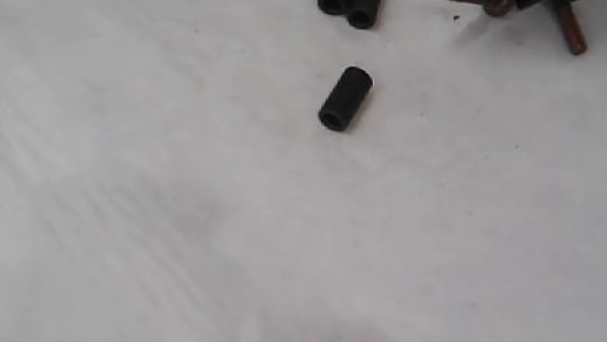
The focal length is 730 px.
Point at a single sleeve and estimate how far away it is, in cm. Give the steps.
Position in the image: (344, 98)
Edges: (328, 127), (363, 71)
Size in the image = √((363 - 328)² + (127 - 71)²) = 66 px
Physical size ≈ 3.7 cm
Distance = focal length · physical size / size in the image = 730 · 3.7 / 66 = 40.9 cm
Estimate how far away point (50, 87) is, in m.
0.406
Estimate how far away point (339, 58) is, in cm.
43.3
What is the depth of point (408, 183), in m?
0.400
